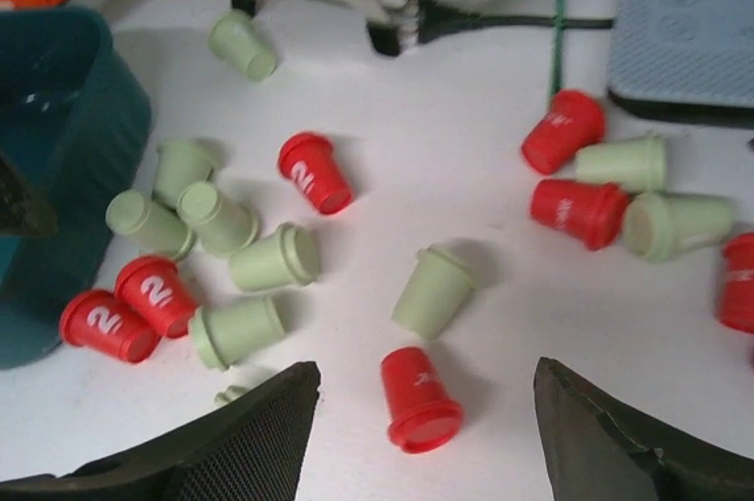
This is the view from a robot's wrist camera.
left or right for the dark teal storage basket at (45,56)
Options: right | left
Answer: left
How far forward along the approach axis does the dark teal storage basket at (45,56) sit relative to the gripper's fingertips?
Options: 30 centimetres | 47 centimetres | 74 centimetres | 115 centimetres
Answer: 30 centimetres
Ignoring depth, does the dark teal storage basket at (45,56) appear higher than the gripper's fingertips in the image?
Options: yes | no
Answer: yes
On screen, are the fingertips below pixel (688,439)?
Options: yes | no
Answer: no
